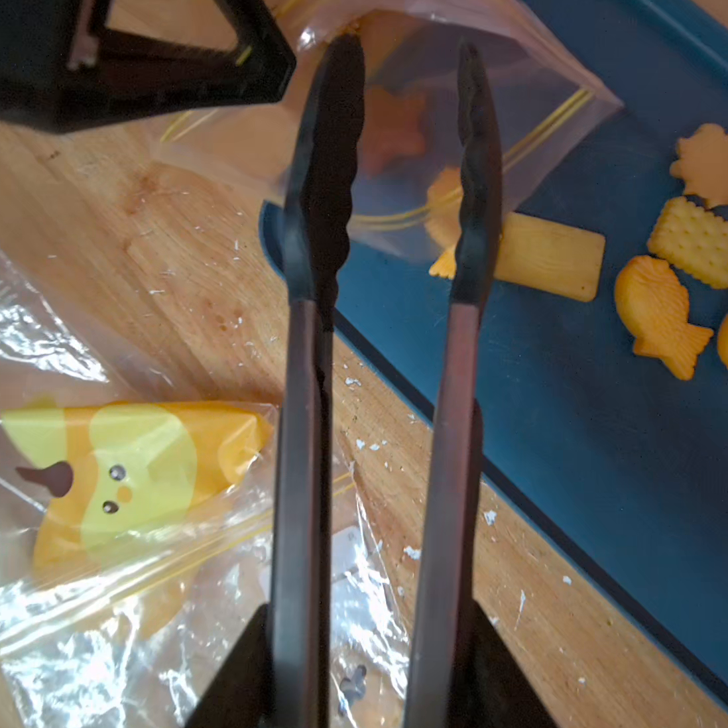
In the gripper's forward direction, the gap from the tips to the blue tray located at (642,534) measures 4.5 inches.
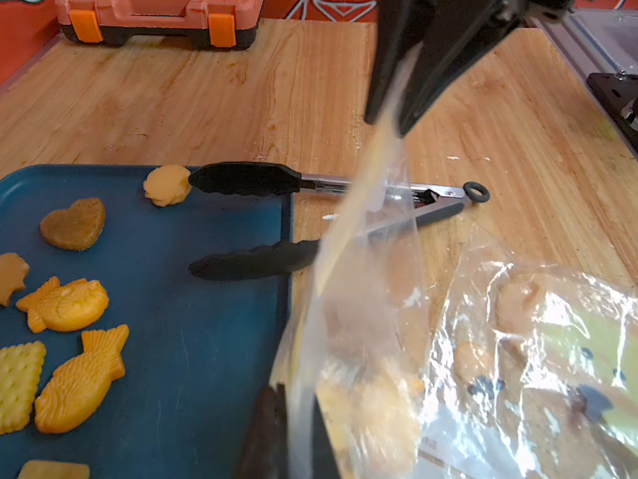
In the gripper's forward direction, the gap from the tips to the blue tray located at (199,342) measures 5.0 inches.
